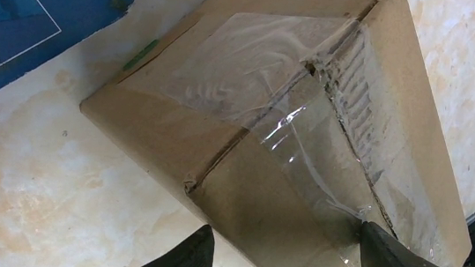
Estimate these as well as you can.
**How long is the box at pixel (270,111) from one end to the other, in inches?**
Around 7.8 in, longest side.

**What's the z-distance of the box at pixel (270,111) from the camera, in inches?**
Estimated at 4.1 in.

